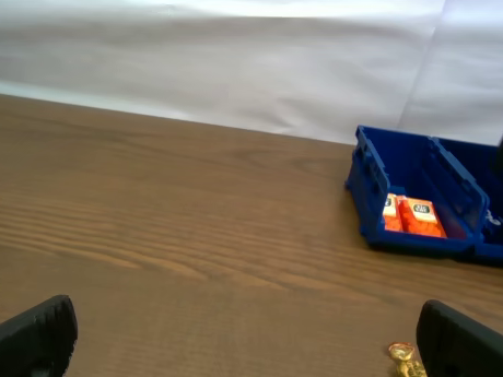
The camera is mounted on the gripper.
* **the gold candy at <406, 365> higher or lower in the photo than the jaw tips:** lower
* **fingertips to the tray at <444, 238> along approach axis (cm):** 23.9
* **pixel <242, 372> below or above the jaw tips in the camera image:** below
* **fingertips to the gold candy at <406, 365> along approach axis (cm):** 11.1
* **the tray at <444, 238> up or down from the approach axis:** down
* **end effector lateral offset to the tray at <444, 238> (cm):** right by 19.2
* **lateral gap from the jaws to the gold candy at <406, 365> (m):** right by 0.116
